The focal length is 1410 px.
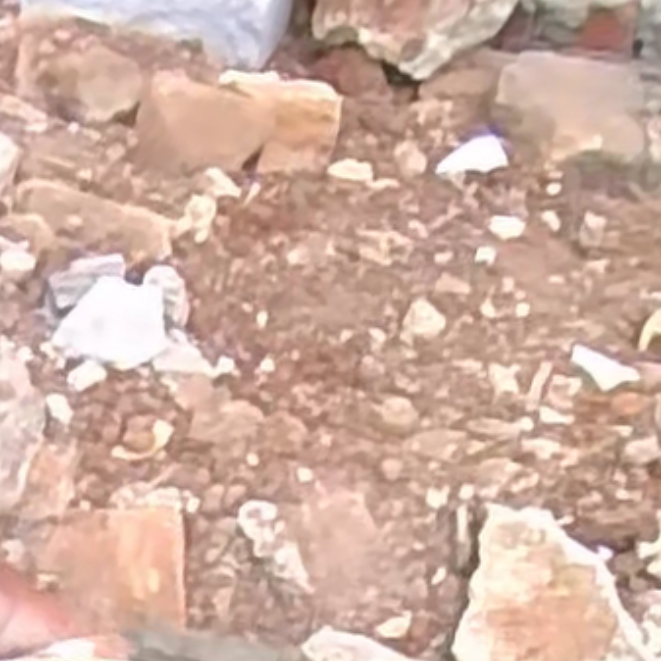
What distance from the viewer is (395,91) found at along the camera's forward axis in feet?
3.547

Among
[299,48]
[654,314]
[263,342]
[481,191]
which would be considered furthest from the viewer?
[299,48]

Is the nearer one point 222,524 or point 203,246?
point 222,524

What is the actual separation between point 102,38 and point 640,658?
21.85 inches

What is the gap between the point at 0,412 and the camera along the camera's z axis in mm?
700

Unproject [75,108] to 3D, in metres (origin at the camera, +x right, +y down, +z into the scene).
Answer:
(-0.165, -0.144, 0.911)

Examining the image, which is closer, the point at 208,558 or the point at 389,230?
the point at 208,558

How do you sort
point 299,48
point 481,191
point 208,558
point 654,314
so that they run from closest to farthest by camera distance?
point 208,558
point 654,314
point 481,191
point 299,48

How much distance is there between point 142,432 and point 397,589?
0.156 meters

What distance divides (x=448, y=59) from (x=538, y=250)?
201 mm

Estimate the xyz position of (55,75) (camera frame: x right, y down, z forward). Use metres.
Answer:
(-0.183, -0.169, 0.934)

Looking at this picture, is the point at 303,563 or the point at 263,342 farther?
the point at 263,342

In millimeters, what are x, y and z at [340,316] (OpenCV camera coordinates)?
(6, -8, 850)

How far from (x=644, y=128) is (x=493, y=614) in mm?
518

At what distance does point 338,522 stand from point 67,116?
34.7 centimetres

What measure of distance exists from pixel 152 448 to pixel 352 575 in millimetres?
124

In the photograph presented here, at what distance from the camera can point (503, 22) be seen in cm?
113.1

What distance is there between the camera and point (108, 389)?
2.428ft

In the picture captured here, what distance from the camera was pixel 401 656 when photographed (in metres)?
0.693

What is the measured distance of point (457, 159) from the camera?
1.049 m

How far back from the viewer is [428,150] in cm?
105.1

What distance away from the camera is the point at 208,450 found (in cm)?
74.1

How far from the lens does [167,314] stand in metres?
0.769
